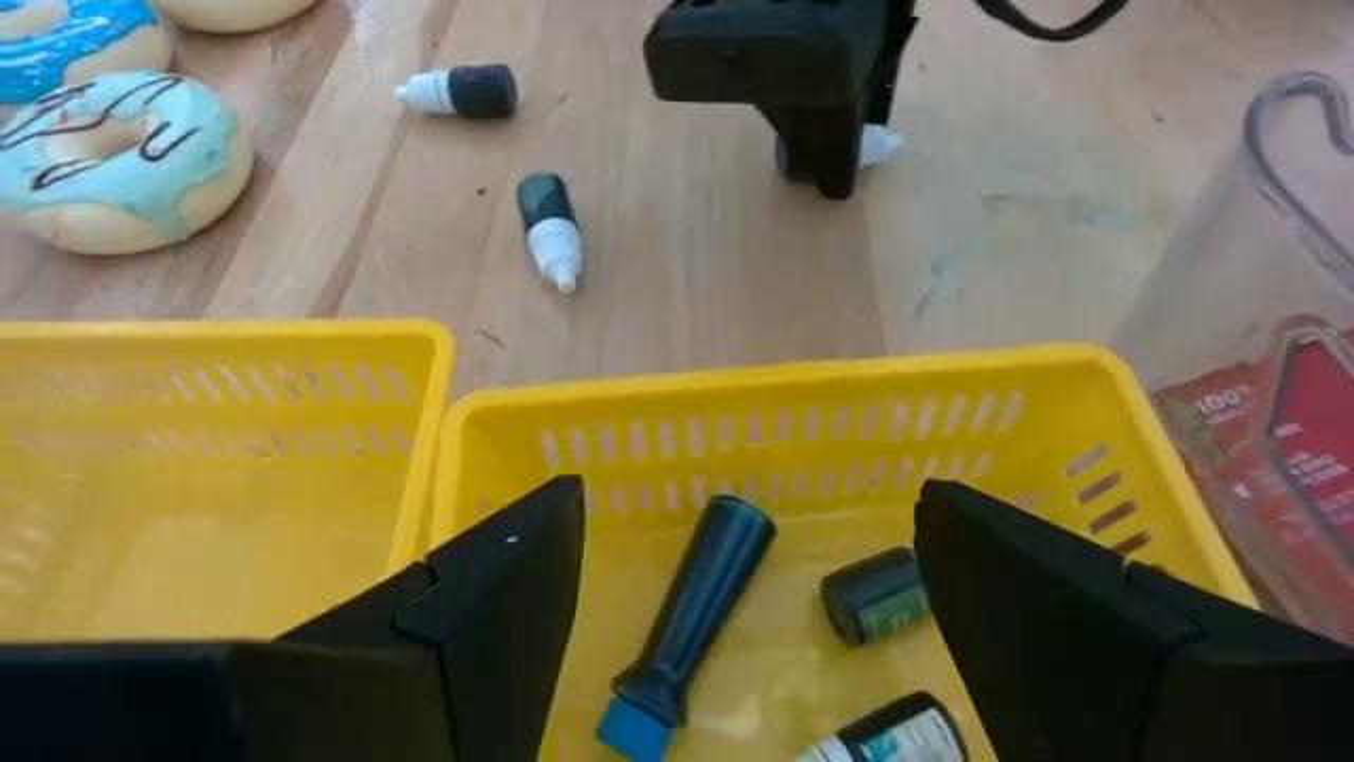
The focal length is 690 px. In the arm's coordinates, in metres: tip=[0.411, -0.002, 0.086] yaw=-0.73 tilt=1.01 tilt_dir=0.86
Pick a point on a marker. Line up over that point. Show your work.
Marker: pixel (688, 604)
Spot straight below the gripper: (730, 649)
Gap right in the image ≈ -0.009 m
Gap up in the image ≈ 0.008 m
Image right, in the arm's axes = (cos(yaw), sin(yaw)) = (cos(-0.73), sin(-0.73)) = (0.745, -0.667)
Image up, in the arm's axes = (-sin(yaw), cos(yaw)) = (0.667, 0.745)
Move = gap right · image right + gap up · image up = -0.009 · (0.745, -0.667) + 0.008 · (0.667, 0.745) = (-0.001, 0.012) m
Target = tip + move = (0.411, -0.002) + (-0.001, 0.012) = (0.410, 0.010) m
Distance to move = √((-0.001)² + 0.012²) = 0.012 m
Lined up before moving (within 0.02 m)? 0.012 < 0.02, so yes
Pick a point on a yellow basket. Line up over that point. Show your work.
Yellow basket: pixel (508, 413)
Spot straight below the gripper: (730, 649)
Gap right in the image ≈ -0.048 m
Gap up in the image ≈ 0.035 m
Image right, in the arm's axes = (cos(yaw), sin(yaw)) = (cos(-0.73), sin(-0.73)) = (0.745, -0.667)
Image up, in the arm's axes = (-sin(yaw), cos(yaw)) = (0.667, 0.745)
Move = gap right · image right + gap up · image up = -0.048 · (0.745, -0.667) + 0.035 · (0.667, 0.745) = (-0.012, 0.058) m
Target = tip + move = (0.411, -0.002) + (-0.012, 0.058) = (0.399, 0.056) m
Distance to move = √((-0.012)² + 0.058²) = 0.059 m
Lined up before moving (within 0.02 m)? 0.059 ≥ 0.02, so no
